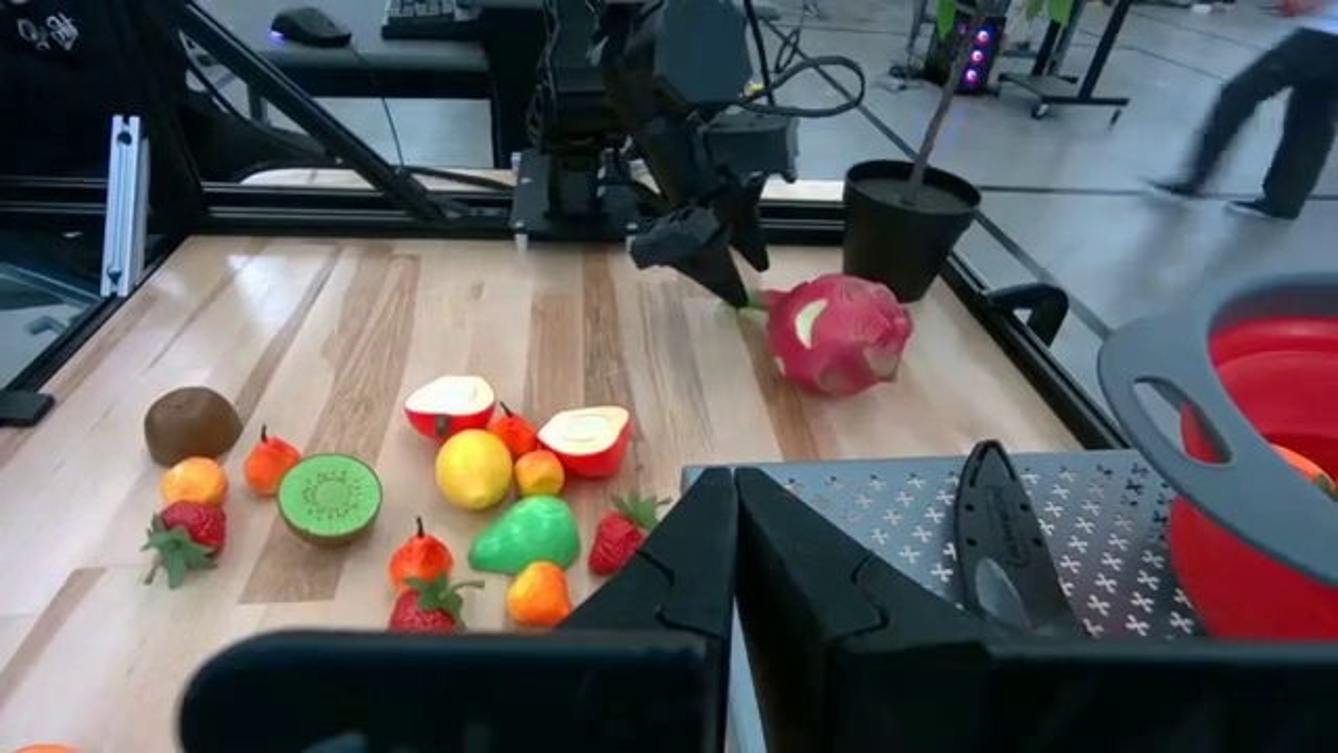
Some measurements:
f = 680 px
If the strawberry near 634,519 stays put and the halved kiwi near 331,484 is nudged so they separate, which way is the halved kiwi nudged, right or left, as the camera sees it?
left
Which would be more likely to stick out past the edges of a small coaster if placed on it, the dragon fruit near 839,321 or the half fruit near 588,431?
the dragon fruit
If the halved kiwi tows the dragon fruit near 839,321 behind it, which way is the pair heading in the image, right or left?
left
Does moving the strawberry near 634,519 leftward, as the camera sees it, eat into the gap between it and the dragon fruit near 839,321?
no
